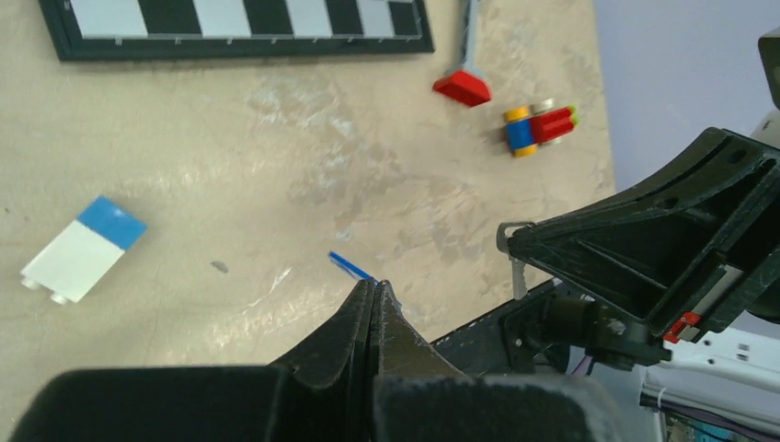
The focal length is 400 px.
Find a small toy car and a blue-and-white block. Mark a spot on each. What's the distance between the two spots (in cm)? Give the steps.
Small toy car: at (537, 128), depth ≈ 46.4 cm
Blue-and-white block: at (83, 249), depth ≈ 23.2 cm
Gap across the image ≈ 37.5 cm
Depth gap = 46.4 − 23.2 = 23.2 cm
Distance = √(gap across the image² + depth gap²) = √(37.5² + 23.2²) = 44.1 cm
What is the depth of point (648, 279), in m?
0.21
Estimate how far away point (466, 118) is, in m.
0.48
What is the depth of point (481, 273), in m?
0.49
